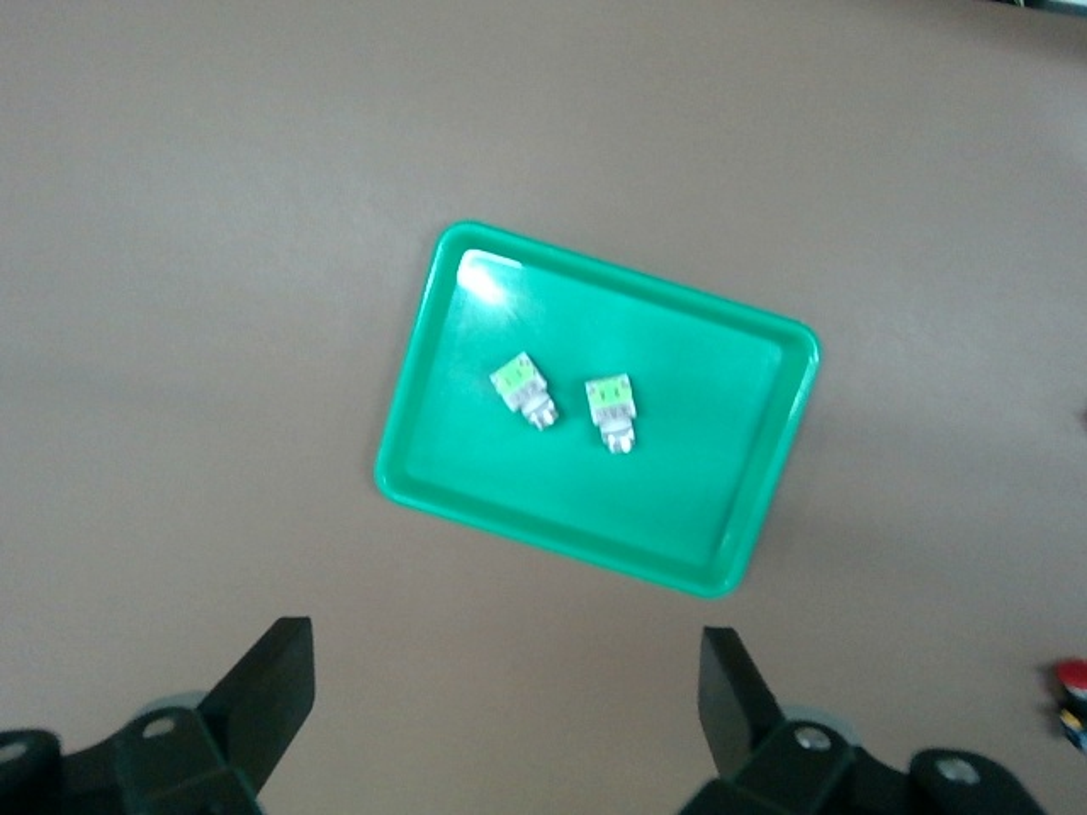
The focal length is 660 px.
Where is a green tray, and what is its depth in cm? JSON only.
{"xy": [670, 513], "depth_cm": 59.9}
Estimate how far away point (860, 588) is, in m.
0.61
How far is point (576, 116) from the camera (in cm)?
55.6
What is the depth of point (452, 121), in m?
0.56
